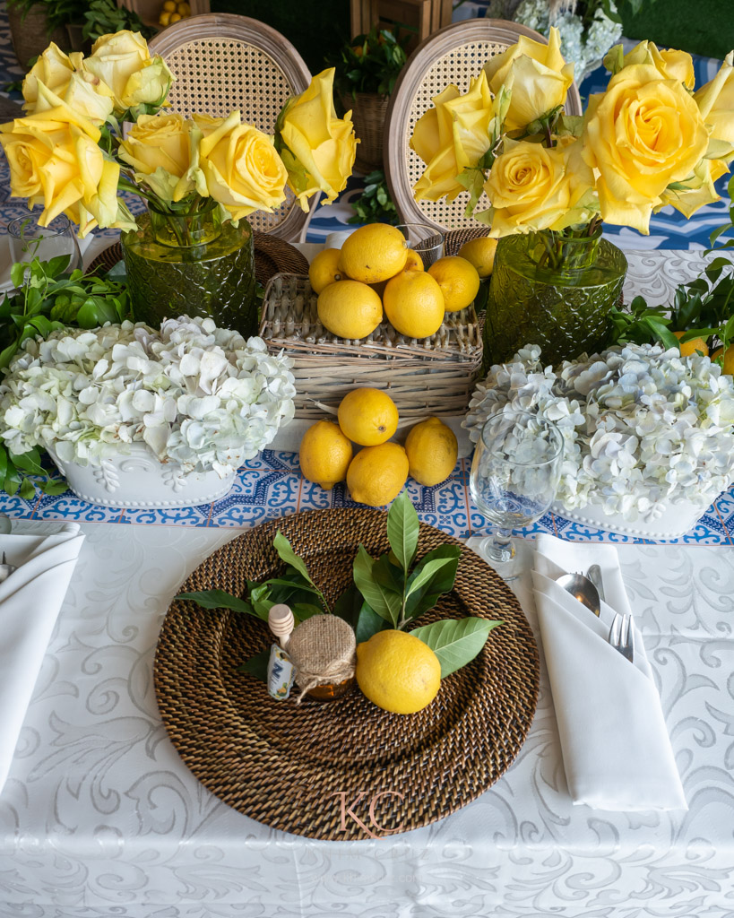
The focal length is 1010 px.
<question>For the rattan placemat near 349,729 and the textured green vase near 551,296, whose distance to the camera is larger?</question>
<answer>the textured green vase</answer>
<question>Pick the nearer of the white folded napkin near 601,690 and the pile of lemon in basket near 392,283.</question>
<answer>the white folded napkin</answer>
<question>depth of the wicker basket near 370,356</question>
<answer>~105.1 centimeters</answer>
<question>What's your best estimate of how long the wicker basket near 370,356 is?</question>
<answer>~23.3 centimeters</answer>
